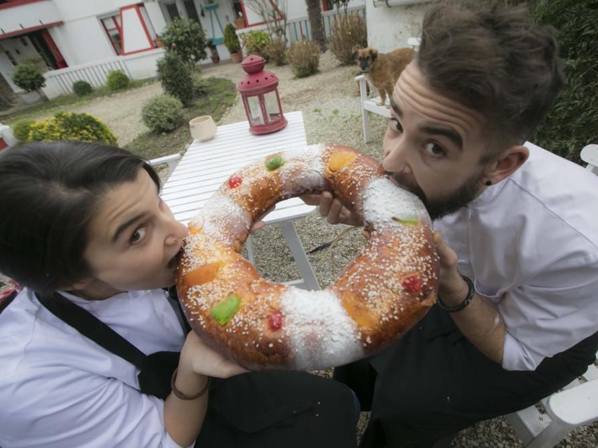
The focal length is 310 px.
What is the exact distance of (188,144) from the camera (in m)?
6.64

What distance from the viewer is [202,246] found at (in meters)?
1.25

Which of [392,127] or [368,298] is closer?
[368,298]

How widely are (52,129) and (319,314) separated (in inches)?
258

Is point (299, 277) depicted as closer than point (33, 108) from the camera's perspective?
Yes

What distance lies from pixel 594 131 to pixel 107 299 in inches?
167

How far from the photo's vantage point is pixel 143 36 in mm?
15737

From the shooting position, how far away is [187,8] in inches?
684

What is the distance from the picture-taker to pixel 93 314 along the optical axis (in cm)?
117

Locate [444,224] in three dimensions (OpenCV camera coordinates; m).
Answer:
(0.76, 0.00, 1.61)

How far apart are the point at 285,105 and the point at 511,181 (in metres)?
7.18

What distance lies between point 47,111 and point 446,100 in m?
17.5

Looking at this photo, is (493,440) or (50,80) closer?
(493,440)

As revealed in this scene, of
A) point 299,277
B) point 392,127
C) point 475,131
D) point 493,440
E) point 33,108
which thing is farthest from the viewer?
point 33,108

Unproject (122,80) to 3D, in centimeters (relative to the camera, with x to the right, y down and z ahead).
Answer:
(-813, -665, 1448)

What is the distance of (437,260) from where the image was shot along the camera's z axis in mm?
1143

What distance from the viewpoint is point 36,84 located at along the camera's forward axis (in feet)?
52.5

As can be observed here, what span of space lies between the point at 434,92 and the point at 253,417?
154 centimetres

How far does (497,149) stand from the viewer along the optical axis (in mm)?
1095

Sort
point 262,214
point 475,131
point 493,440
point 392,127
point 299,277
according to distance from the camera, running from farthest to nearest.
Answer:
point 299,277 → point 493,440 → point 262,214 → point 392,127 → point 475,131

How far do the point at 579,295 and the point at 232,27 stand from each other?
17280 millimetres

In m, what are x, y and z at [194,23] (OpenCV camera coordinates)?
(-4.77, -9.16, 14.22)

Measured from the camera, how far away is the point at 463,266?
64.5 inches
